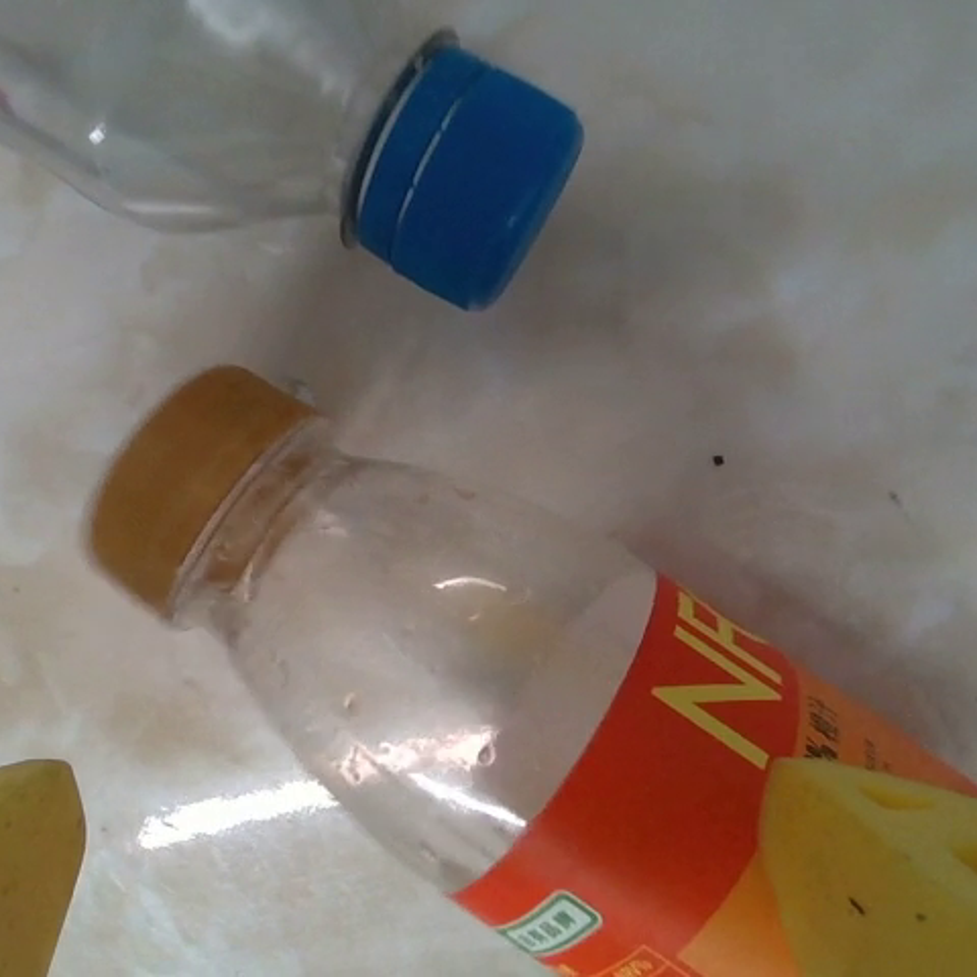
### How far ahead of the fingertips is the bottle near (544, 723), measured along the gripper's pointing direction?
0.008 m.

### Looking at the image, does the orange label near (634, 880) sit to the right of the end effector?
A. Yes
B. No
A

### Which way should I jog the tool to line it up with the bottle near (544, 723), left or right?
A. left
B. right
B

